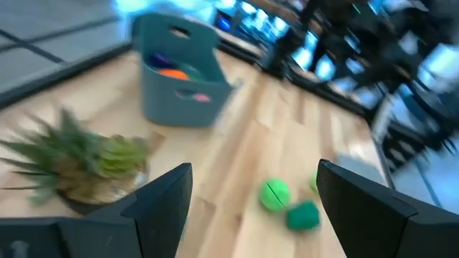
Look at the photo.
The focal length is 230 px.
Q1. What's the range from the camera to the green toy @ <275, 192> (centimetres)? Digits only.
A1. 36.5

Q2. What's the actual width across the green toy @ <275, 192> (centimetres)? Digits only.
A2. 5.0

